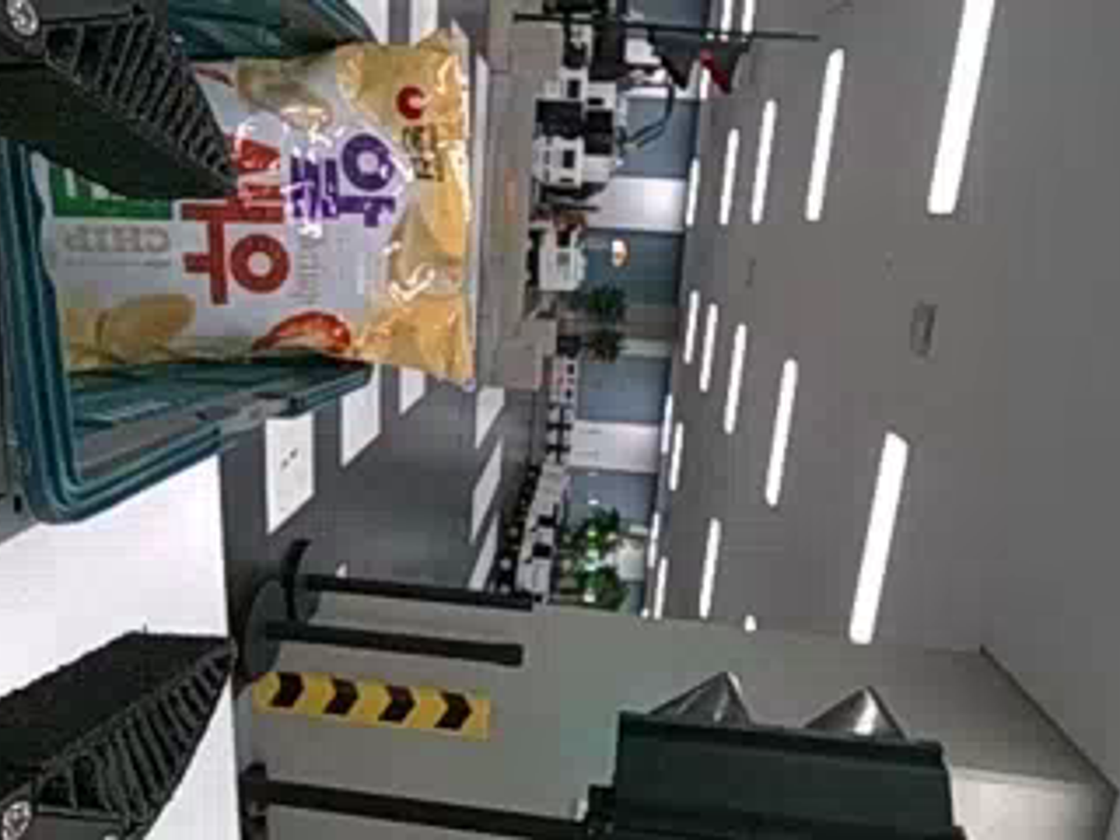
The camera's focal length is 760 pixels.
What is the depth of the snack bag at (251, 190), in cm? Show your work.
Actual size ≈ 14.6 cm
Endpoints: (246, 61), (258, 355)
Size in pixels = √((258 − 246)² + (355 − 61)²) = 294 px
Distance from the camera = focal length × actual size / size in pixels = 760 × 14.6 / 294 = 37.7 cm
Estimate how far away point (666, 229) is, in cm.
1146.5
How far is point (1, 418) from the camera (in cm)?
19.1
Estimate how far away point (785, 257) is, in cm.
687.2
